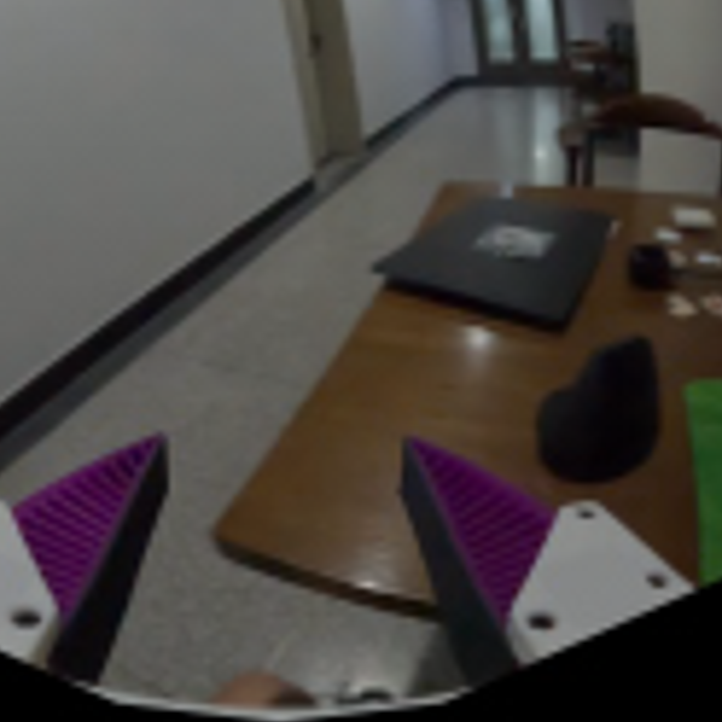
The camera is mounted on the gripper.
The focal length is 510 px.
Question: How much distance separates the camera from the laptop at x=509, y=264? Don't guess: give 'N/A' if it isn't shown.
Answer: 54.7 centimetres from the camera.

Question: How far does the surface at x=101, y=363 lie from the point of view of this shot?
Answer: The depth is 181.0 centimetres.

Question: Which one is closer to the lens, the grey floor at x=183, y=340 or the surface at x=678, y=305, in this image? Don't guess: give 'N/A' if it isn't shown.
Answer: Going with the surface at x=678, y=305.

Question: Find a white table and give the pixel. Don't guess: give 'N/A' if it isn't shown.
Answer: N/A

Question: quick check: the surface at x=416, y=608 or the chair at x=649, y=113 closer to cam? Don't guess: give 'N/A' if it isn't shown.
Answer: I'd say the surface at x=416, y=608.

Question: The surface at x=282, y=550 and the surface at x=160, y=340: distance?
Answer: I get 180.4 centimetres.

